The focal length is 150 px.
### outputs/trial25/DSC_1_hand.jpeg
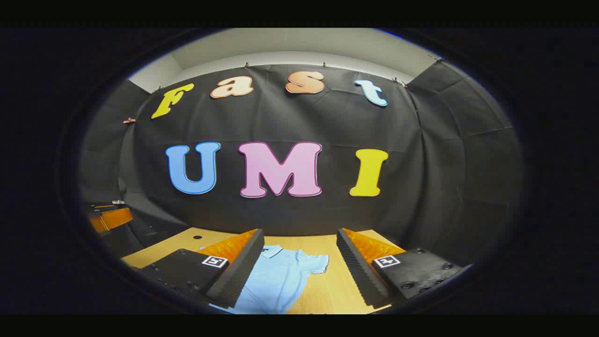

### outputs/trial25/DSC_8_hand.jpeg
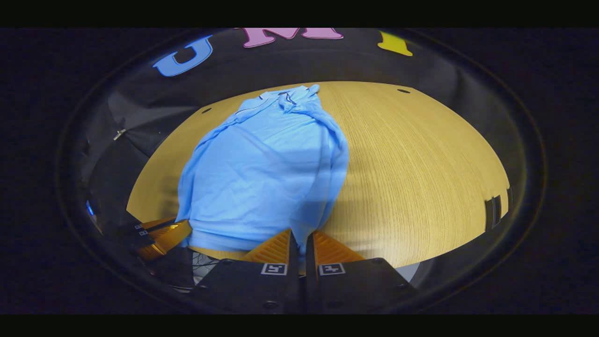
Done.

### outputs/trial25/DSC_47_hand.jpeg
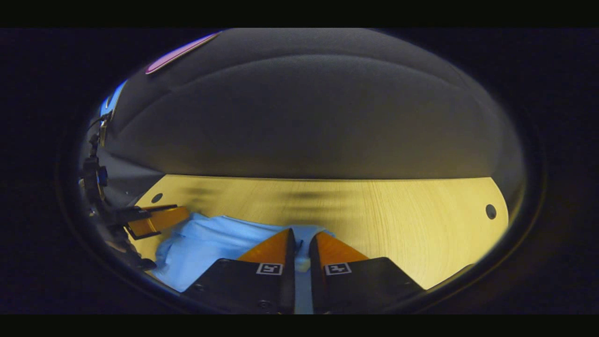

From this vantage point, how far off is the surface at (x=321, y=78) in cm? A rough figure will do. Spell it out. Fourteen centimetres
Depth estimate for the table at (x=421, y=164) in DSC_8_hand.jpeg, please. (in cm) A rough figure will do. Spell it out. Seventeen centimetres
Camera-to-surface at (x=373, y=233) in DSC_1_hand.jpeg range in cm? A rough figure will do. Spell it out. Seventy-seven centimetres
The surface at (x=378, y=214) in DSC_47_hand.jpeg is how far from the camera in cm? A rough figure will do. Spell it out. Twenty-one centimetres
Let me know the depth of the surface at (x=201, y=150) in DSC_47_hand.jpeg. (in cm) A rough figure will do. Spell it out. Twenty-eight centimetres
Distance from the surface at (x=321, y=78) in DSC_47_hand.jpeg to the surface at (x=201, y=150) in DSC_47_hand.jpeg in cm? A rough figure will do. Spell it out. Twenty-nine centimetres
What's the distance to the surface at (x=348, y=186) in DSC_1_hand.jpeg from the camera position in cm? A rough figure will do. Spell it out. Seventy-four centimetres
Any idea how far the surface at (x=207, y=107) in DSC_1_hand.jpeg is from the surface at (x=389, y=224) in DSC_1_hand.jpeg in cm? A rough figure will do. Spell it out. One hundred thirty-three centimetres
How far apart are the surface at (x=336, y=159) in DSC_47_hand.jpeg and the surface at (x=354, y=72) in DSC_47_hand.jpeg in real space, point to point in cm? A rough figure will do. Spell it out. Seventeen centimetres
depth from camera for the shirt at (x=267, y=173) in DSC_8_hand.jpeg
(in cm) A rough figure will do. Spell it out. Twenty-one centimetres
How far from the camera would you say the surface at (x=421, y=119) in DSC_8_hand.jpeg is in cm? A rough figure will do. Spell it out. Twenty-five centimetres
